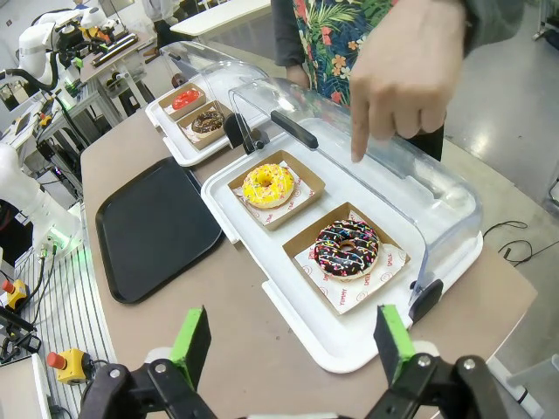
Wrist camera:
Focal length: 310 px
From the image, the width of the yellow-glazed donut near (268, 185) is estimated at 0.09 m.
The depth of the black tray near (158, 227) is 0.62 m.
